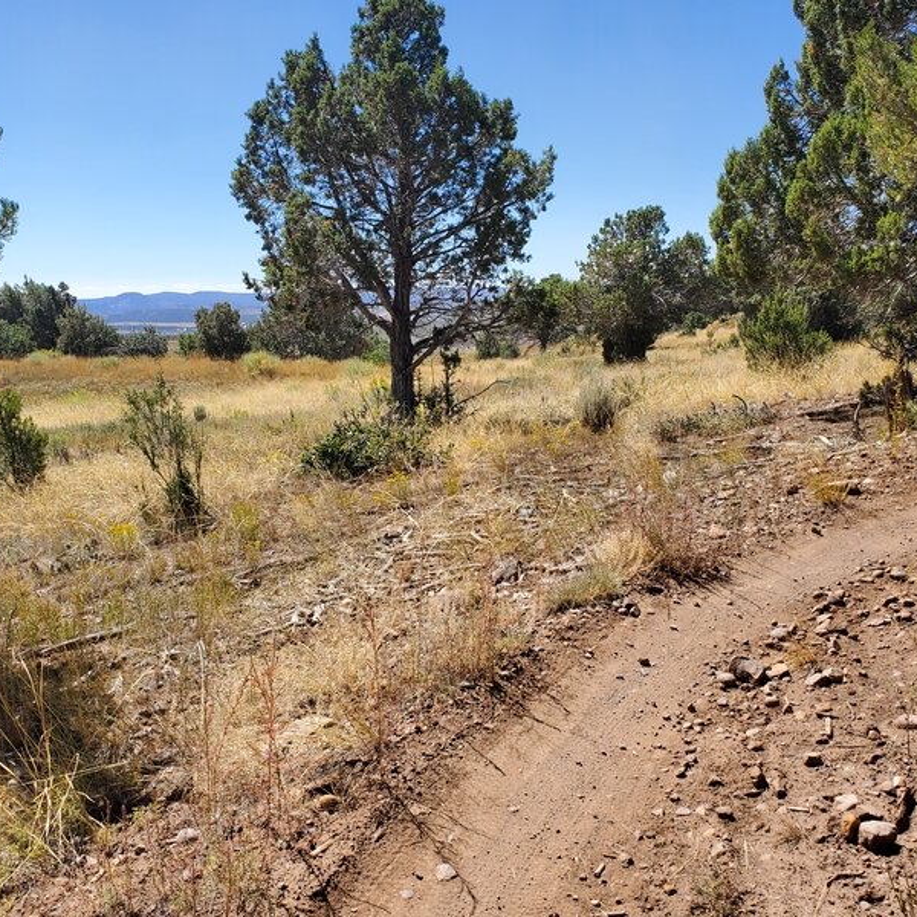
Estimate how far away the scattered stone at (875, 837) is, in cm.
205.9
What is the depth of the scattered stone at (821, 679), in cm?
304.7
